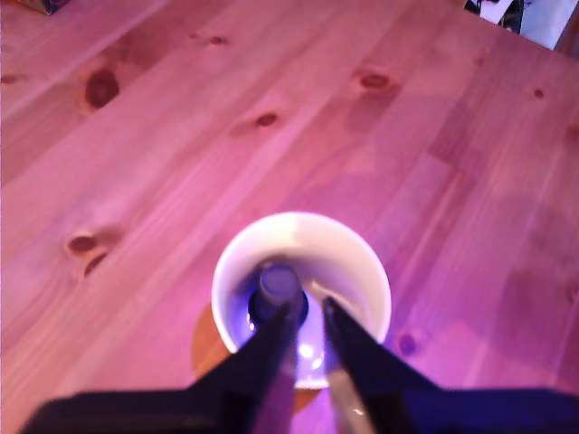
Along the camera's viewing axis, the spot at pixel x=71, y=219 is 27.5 cm out.
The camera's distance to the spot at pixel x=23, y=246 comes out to 26.3 cm.
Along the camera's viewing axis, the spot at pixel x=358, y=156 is 32.3 cm out.
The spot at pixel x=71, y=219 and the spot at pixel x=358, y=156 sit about 21.2 cm from each other.
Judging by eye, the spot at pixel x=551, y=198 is 32.2 cm from the camera.
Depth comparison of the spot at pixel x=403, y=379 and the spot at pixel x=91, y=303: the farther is the spot at pixel x=91, y=303.
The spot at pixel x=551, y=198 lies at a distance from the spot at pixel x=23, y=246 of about 38.1 cm.
